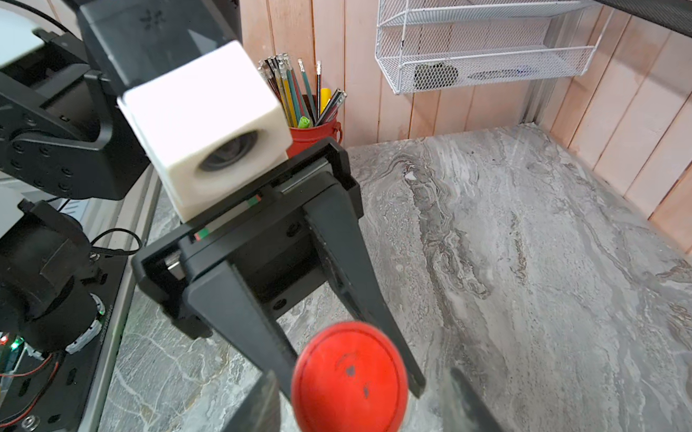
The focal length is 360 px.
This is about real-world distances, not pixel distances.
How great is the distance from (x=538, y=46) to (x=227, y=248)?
28.13 inches

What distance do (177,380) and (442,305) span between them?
293mm

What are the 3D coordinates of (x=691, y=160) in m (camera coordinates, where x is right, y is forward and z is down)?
(0.480, 0.461, -0.073)

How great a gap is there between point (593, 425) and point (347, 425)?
0.355 meters

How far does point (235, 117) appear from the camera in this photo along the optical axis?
86 mm

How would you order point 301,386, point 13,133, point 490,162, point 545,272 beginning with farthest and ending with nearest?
point 490,162 → point 545,272 → point 13,133 → point 301,386

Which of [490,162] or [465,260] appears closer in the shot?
[465,260]

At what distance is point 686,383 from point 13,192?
0.642m

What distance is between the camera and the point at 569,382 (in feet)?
1.182

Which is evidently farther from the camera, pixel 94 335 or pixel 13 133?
pixel 94 335

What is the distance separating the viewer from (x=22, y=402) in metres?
0.359

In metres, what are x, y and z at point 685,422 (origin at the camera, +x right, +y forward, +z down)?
(0.322, 0.332, 0.181)

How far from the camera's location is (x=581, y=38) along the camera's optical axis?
1.914 ft

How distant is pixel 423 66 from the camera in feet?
1.627

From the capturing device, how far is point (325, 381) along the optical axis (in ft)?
0.336

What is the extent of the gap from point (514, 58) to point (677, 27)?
0.214 m

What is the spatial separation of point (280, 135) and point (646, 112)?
645 millimetres

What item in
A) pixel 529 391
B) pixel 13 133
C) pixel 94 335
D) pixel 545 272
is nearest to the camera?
pixel 13 133

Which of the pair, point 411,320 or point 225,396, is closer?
point 225,396

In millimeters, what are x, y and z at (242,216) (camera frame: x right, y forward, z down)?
(-44, 153, -1)

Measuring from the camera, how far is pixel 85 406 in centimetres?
36.3

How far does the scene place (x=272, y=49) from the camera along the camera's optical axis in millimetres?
577

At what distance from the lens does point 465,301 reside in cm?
42.6
